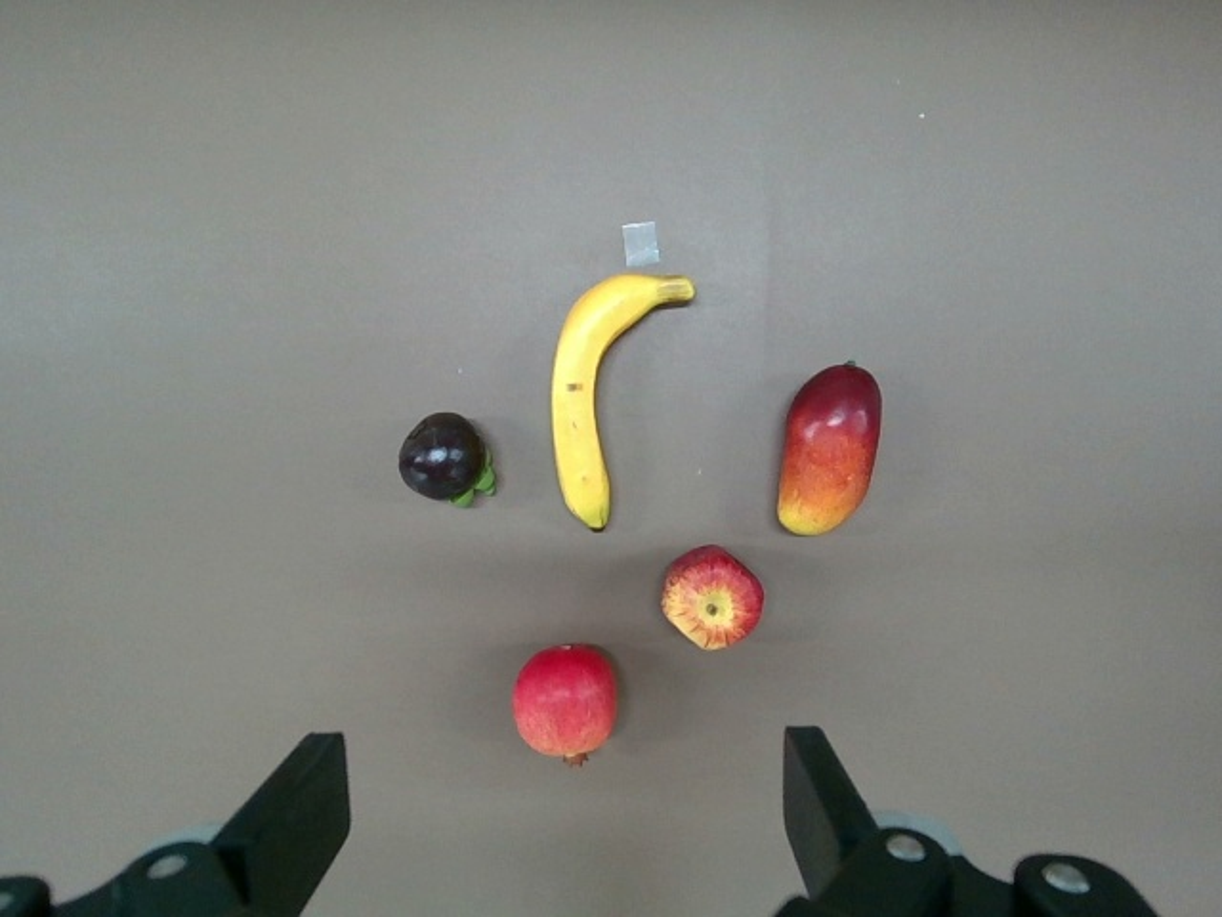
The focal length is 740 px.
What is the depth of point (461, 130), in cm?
53.2
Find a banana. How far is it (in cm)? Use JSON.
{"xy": [621, 300], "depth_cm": 51.2}
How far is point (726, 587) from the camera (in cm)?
50.4
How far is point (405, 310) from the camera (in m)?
0.550
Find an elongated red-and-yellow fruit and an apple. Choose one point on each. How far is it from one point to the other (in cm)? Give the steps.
Elongated red-and-yellow fruit: at (833, 425), depth ≈ 48.7 cm
Apple: at (711, 591), depth ≈ 50.4 cm
Gap across the image ≈ 13.7 cm
Depth gap = 50.4 - 48.7 = 1.7 cm
Distance = √(gap across the image² + depth gap²) = √(13.7² + 1.7²) = 13.8 cm
